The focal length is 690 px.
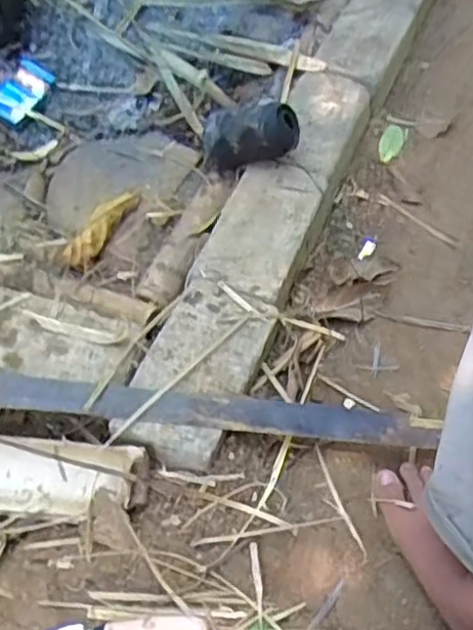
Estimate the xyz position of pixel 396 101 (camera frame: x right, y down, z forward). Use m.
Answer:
(0.261, -0.337, 1.134)

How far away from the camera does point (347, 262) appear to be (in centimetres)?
89.1

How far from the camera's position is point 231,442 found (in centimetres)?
70.7

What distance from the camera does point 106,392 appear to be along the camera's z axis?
0.706 metres

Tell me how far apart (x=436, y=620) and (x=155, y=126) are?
78.7 centimetres

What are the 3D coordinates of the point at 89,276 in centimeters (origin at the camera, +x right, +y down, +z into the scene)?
(-16.7, -3.9, 85.8)

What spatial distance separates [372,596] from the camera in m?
0.624

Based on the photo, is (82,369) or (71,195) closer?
(82,369)

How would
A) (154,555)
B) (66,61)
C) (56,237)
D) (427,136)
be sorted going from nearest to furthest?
(154,555), (56,237), (427,136), (66,61)

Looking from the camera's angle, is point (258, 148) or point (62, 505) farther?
point (258, 148)

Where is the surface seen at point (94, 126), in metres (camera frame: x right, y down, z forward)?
(-0.209, -0.282, 1.161)

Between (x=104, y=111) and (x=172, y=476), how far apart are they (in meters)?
0.695

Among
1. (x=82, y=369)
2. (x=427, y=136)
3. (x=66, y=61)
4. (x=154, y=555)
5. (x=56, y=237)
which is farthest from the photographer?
(x=66, y=61)

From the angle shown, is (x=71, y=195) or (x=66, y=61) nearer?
(x=71, y=195)

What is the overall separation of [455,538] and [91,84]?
0.961 metres

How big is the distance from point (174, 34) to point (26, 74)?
24.5cm

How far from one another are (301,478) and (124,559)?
0.628 feet

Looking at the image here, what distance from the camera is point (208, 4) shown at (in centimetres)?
127.1

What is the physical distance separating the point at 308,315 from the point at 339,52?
46.3cm

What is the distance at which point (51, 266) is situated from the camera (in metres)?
0.853

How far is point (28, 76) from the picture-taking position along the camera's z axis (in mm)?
1209

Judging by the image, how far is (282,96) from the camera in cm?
108.0

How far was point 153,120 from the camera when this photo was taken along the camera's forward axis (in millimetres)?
1090
